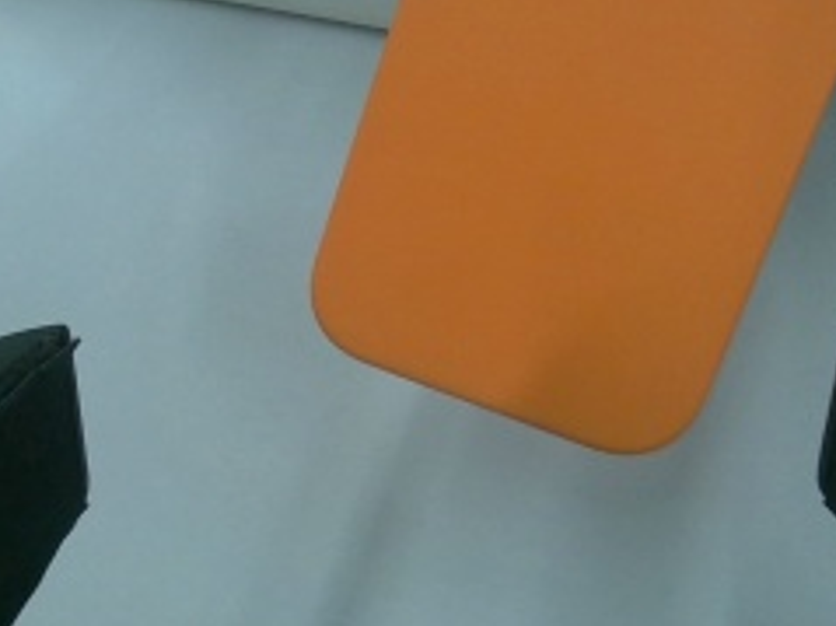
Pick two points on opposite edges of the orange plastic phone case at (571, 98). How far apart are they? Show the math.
Actual size ≈ 7.3 cm
Edge pixels: (393, 32), (793, 181)
Size in pixels = √((793 − 393)² + (181 − 32)²) = 427 px
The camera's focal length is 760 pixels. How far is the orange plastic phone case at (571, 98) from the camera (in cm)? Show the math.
Depth = focal length × actual size ÷ size in pixels = 760 × 7.3 ÷ 427 = 13.0 cm
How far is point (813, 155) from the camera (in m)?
0.277
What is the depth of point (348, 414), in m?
0.217
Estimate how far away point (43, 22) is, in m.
0.325
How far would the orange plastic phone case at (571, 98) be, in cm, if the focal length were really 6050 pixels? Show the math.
Depth = focal length × actual size ÷ size in pixels = 6050 × 7.3 ÷ 427 = 103.4 cm
